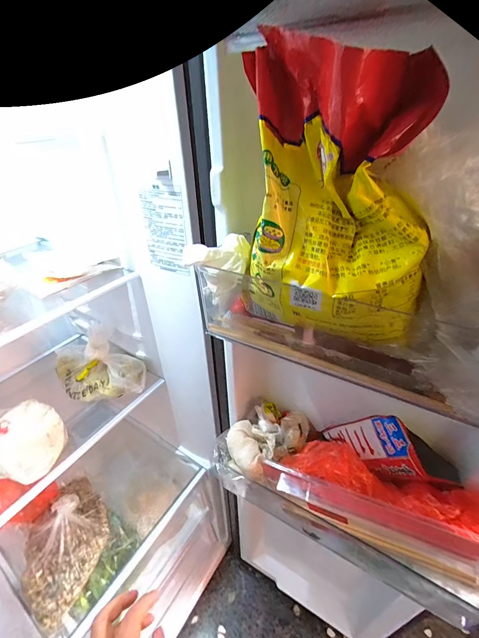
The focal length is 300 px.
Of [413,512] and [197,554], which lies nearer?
[413,512]

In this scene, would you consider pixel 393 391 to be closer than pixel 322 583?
Yes

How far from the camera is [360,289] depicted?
0.740 ft

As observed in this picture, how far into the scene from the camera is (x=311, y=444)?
48.6 centimetres

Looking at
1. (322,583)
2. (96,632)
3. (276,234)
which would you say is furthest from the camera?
(322,583)

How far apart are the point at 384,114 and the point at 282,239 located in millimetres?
103

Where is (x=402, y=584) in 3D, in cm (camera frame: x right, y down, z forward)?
(22.9, 37.2, 41.9)

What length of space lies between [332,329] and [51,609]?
759 mm

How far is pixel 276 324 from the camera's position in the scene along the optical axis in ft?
1.12

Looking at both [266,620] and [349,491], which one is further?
[266,620]

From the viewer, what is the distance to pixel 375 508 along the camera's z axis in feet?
1.33

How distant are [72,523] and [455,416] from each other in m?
0.76

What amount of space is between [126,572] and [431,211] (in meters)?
0.90

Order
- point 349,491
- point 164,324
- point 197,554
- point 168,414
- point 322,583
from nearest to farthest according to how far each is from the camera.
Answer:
point 349,491 < point 164,324 < point 168,414 < point 322,583 < point 197,554

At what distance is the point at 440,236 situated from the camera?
0.723 feet

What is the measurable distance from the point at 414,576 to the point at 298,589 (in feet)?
2.51

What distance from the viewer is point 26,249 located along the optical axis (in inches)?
26.77

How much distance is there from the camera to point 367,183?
0.663ft

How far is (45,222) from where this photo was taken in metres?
0.68

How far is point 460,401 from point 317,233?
0.569 ft

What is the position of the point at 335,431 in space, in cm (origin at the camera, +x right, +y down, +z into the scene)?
(16.0, 18.8, 50.1)

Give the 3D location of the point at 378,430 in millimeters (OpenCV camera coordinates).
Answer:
(197, 157, 422)

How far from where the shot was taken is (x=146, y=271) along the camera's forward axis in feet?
1.76
